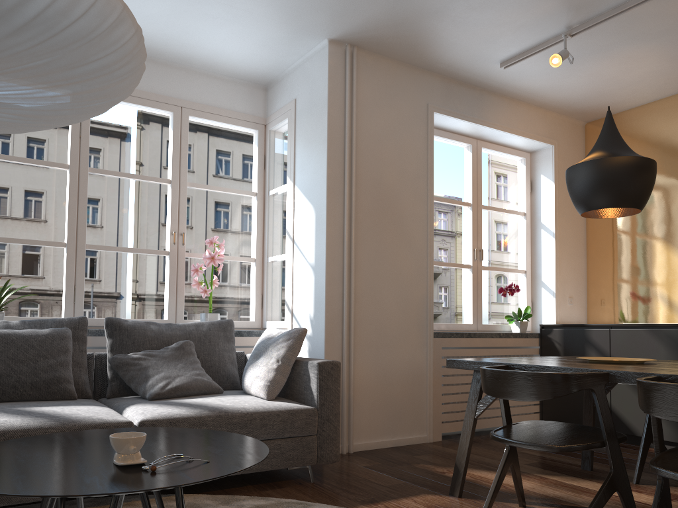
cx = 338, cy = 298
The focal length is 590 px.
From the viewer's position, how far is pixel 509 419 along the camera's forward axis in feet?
8.74

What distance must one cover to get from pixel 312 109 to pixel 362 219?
862mm

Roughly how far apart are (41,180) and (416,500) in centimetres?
5774

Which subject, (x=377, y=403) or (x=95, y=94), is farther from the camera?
(x=377, y=403)

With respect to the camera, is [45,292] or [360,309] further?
[45,292]

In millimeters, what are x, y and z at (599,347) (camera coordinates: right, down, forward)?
(2019, 385, 4536)

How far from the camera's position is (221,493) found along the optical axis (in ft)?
9.59

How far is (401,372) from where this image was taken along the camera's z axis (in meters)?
4.20

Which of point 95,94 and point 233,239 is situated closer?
point 95,94

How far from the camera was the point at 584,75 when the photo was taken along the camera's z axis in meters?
4.49

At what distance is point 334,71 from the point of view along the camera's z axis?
3.99 m

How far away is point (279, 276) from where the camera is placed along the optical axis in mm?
30351

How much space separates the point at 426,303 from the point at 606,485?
226cm

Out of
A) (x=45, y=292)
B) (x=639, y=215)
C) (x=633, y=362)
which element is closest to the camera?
(x=633, y=362)

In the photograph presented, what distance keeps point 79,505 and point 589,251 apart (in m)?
4.92

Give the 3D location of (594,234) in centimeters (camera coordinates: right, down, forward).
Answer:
(235, -58, 539)

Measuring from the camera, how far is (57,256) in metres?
52.7

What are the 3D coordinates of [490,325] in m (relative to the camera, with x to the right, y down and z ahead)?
(1.31, 0.24, 5.05)

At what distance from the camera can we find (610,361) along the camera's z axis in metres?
2.73

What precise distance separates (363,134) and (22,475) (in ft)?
10.8

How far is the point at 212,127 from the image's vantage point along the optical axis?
5356 centimetres

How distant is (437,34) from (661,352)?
106 inches

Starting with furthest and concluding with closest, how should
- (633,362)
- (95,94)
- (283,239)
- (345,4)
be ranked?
1. (283,239)
2. (345,4)
3. (633,362)
4. (95,94)
